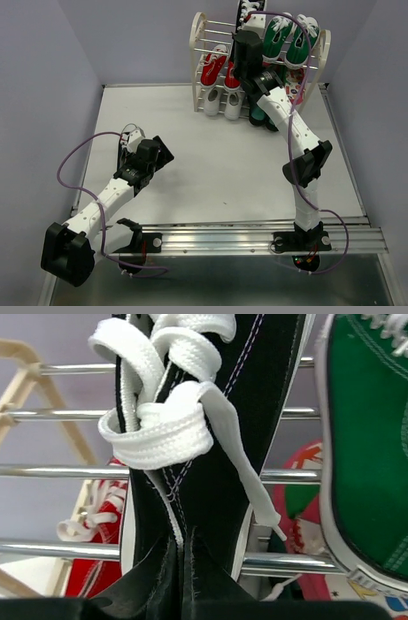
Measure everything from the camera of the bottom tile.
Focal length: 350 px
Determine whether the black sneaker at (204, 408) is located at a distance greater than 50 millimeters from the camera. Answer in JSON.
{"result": true}
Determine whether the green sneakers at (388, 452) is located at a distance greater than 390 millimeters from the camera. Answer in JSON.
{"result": false}
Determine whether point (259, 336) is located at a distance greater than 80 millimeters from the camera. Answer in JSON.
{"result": true}
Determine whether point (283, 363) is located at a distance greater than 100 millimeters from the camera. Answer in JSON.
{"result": true}
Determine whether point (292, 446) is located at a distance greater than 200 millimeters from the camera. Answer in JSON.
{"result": true}
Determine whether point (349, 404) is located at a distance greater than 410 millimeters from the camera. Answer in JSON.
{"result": false}
